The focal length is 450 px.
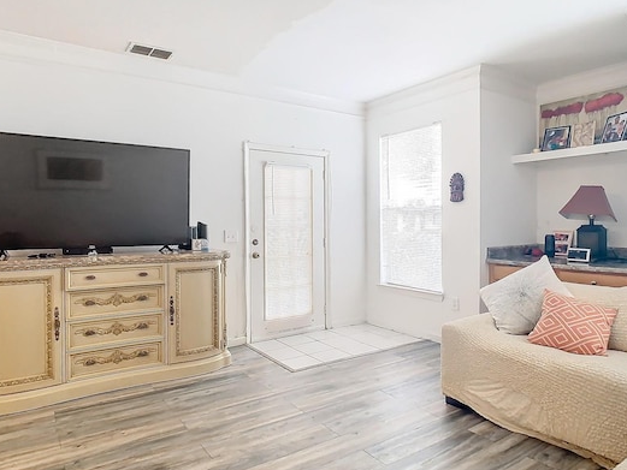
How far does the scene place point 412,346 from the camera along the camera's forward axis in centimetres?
436

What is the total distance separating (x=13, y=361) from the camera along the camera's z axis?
10.0ft

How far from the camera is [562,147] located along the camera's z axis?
4208 mm

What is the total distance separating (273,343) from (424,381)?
5.59 ft

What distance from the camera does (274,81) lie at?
4.48 m

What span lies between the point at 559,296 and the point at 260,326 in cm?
284

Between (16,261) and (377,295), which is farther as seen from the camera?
(377,295)

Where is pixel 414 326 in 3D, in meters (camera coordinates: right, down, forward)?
(1.08, 0.97, 4.77)

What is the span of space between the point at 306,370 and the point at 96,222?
200 centimetres

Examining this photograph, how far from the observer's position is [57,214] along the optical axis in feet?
11.1

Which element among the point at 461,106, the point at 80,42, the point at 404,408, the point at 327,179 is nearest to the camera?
the point at 404,408

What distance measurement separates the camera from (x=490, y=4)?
285cm

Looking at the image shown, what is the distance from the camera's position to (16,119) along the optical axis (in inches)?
138

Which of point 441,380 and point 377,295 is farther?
point 377,295

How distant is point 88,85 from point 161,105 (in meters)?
0.58

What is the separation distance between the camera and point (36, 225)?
3304 millimetres

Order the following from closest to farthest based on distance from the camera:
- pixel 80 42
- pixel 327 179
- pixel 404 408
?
1. pixel 404 408
2. pixel 80 42
3. pixel 327 179

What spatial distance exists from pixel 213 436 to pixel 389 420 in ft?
3.44

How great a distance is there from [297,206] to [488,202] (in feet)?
6.35

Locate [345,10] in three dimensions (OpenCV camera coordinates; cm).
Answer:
(22, -147, 296)

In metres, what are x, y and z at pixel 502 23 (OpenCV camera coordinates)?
(1.33, -1.49, 3.13)

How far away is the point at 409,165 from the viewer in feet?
15.8

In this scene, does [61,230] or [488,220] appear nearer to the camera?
[61,230]
